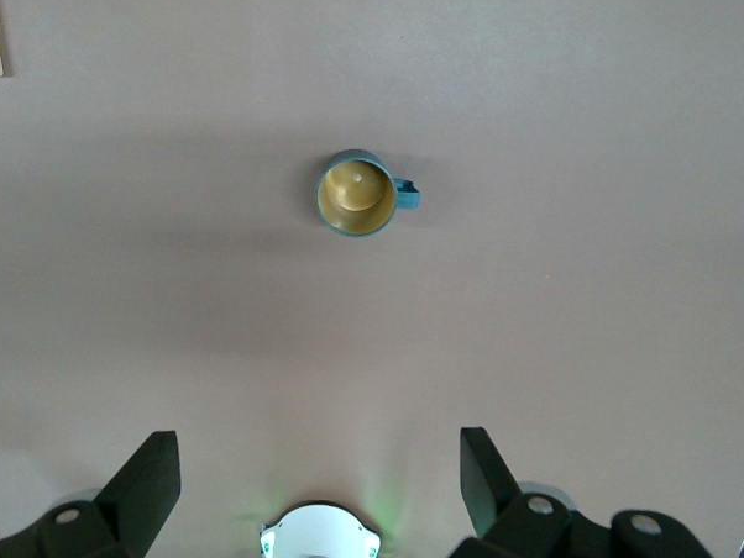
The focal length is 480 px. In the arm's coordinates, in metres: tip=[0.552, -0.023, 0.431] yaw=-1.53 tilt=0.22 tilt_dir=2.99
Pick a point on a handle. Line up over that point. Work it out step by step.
Handle: pixel (407, 193)
Spot straight below the gripper: (353, 195)
Offset right in the image ~ 0.060 m
Offset up in the image ~ 0.013 m
Image right, in the arm's axes = (cos(yaw), sin(yaw)) = (cos(-1.53), sin(-1.53)) = (0.041, -0.999)
Image up, in the arm's axes = (-sin(yaw), cos(yaw)) = (0.999, 0.041)
Move = offset right * image right + offset up * image up = 0.060 * (0.041, -0.999) + 0.013 * (0.999, 0.041) = (0.015, -0.059) m
Target = tip + move = (0.552, -0.023) + (0.015, -0.059) = (0.567, -0.082) m
Length of the move = sqrt(0.015**2 + (-0.059)**2) = 0.061 m
Lined up before moving (within 0.02 m)? 0.061 >= 0.02, so no
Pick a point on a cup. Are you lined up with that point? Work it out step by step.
Cup: pixel (357, 193)
Spot straight below the gripper: (353, 195)
Offset right in the image ~ 0.005 m
Offset up in the image ~ 0.003 m
Image right, in the arm's axes = (cos(yaw), sin(yaw)) = (cos(-1.53), sin(-1.53)) = (0.041, -0.999)
Image up, in the arm's axes = (-sin(yaw), cos(yaw)) = (0.999, 0.041)
Move = offset right * image right + offset up * image up = 0.005 * (0.041, -0.999) + 0.003 * (0.999, 0.041) = (0.003, -0.005) m
Target = tip + move = (0.552, -0.023) + (0.003, -0.005) = (0.555, -0.028) m
Length of the move = sqrt(0.003**2 + (-0.005)**2) = 0.006 m
Lined up (within 0.02 m)? 0.006 < 0.02, so yes
